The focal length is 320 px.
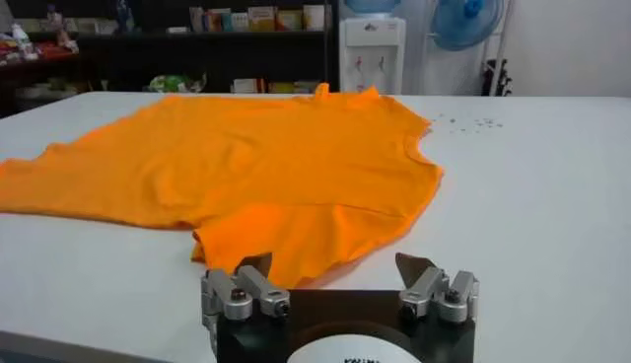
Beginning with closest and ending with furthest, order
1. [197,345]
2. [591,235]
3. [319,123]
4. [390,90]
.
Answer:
[197,345] → [591,235] → [319,123] → [390,90]

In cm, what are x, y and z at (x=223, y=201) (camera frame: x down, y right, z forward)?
(2.0, -10.2, 34.3)

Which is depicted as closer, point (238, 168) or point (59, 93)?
point (238, 168)

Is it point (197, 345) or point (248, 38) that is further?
point (248, 38)

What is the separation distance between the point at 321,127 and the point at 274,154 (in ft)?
0.37

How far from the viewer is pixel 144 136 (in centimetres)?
52.1

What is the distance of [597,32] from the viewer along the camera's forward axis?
1617 millimetres

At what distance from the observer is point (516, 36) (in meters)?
1.68

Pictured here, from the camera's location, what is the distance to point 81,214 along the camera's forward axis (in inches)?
13.09

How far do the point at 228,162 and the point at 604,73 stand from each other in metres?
2.15

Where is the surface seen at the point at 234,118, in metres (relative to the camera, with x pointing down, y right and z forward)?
(-0.114, -0.152, 0.576)

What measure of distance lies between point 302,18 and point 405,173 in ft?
5.30

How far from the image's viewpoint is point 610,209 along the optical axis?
305 mm

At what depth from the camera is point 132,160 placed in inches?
17.52

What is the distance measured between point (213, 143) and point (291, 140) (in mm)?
117

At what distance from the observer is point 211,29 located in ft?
6.09

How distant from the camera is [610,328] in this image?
0.20 meters

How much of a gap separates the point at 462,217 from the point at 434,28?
142.3cm

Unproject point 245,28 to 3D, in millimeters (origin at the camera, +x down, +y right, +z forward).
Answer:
(-858, -408, 1786)

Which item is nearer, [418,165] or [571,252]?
[571,252]

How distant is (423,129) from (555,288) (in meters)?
0.31

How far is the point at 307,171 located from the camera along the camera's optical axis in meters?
0.40

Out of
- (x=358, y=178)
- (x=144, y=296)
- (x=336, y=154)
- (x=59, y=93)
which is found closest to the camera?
(x=144, y=296)
